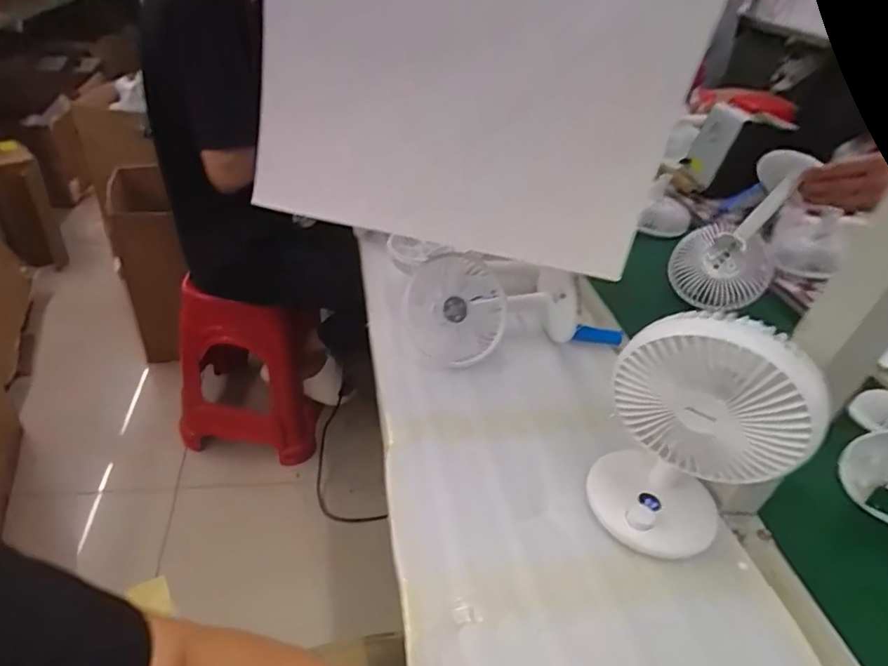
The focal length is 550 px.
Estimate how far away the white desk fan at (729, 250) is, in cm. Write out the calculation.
Endpoints: (682, 300), (818, 163)
Physical size ≈ 27.9 cm
Size in the image = √((818 - 682)² + (300 - 163)²) = 193 px
Depth = focal length × physical size / size in the image = 550 × 27.9 / 193 = 79.5 cm
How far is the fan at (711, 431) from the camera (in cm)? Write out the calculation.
Endpoints: (691, 311), (691, 557)
Physical size ≈ 19.4 cm
Size in the image = 557 - 311 = 246 px
Depth = focal length × physical size / size in the image = 550 × 19.4 / 246 = 43.4 cm
